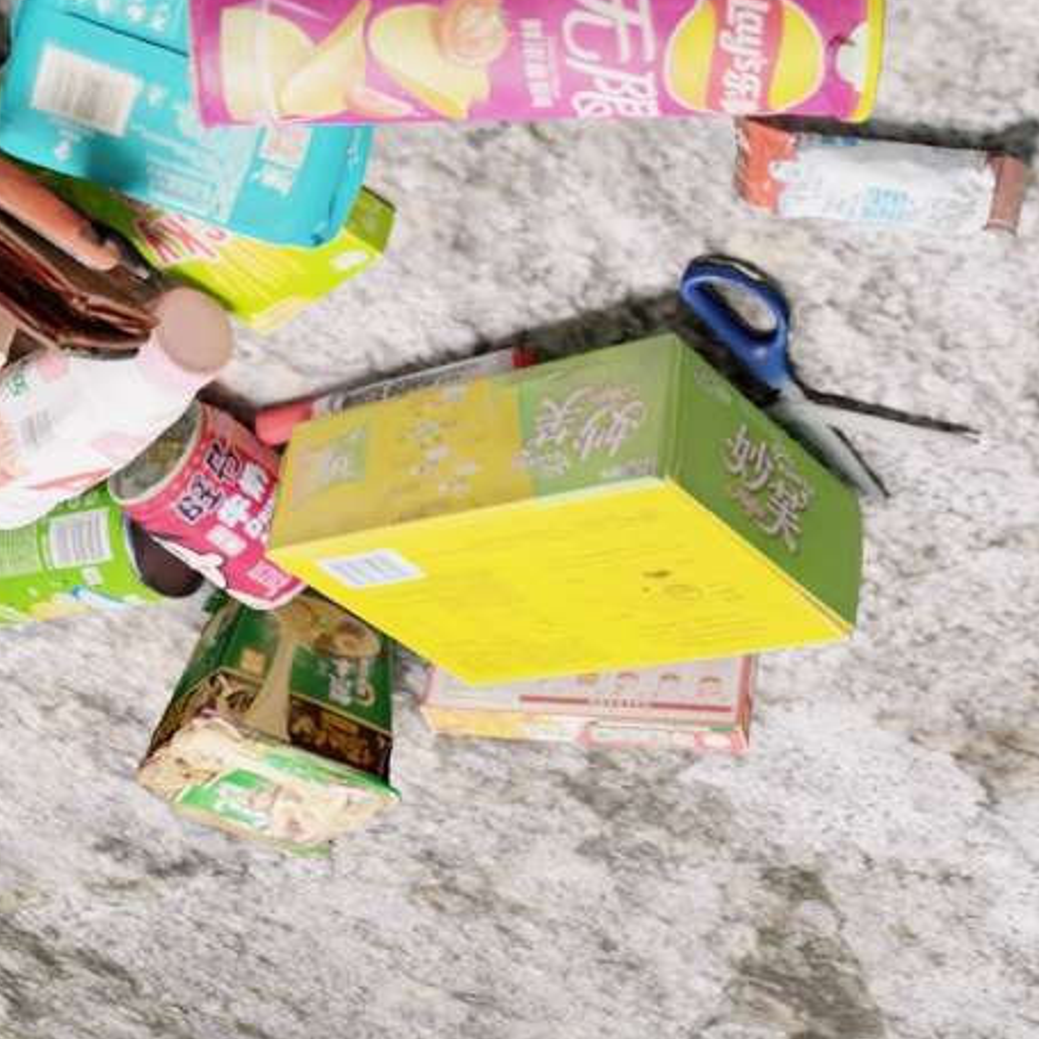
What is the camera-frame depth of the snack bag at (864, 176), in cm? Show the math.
Edges: (735, 163), (1024, 201)
Physical span parallel to the image plane: about 10.3 cm
Apparent span = sqrt((1024 - 735)^2 + (201 - 163)^2) = 291 px
Focal length: about 2100 px
Depth = focal length * physical span / apparent span = 2100 * 10.3 / 291 = 74.3 cm
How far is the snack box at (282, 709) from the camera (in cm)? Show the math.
Edges: (303, 594), (303, 854)
Physical span parallel to the image plane: about 13.5 cm
Apparent span = 854 - 594 = 260 px
Depth = focal length * physical span / apparent span = 2100 * 13.5 / 260 = 109.0 cm
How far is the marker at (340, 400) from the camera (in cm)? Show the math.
Edges: (254, 432), (533, 357)
Physical span parallel to the image plane: about 12.7 cm
Apparent span = sqrt((533 - 254)^2 + (432 - 357)^2) = 289 px
Depth = focal length * physical span / apparent span = 2100 * 12.7 / 289 = 92.3 cm
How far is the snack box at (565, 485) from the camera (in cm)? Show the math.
Edges: (271, 556), (843, 485)
Physical span parallel to the image plane: about 25.0 cm
Apparent span = sqrt((843 - 271)^2 + (556 - 485)^2) = 576 px
Depth = focal length * physical span / apparent span = 2100 * 25.0 / 576 = 91.1 cm
